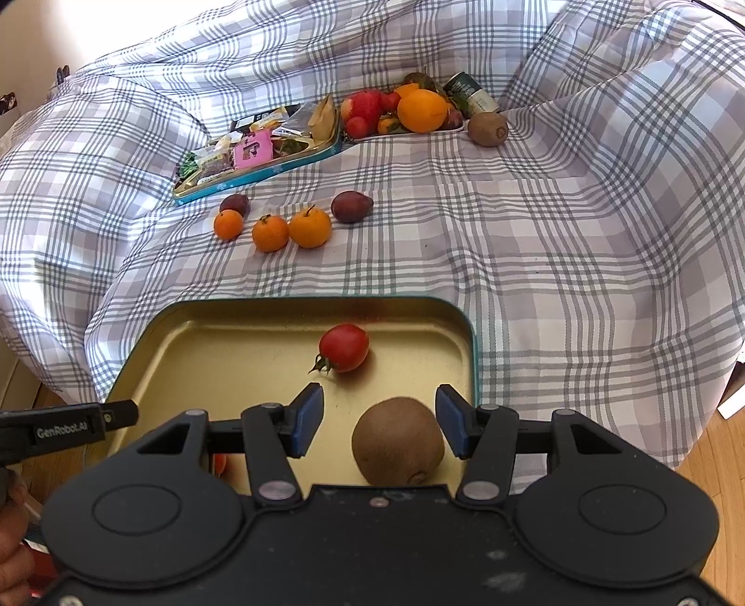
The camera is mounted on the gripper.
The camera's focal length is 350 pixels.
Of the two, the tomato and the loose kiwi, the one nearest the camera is the tomato.
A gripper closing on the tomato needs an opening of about 1.5 inches.
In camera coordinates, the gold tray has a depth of 11.8 inches.
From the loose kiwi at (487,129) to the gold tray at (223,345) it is 16.3 inches.
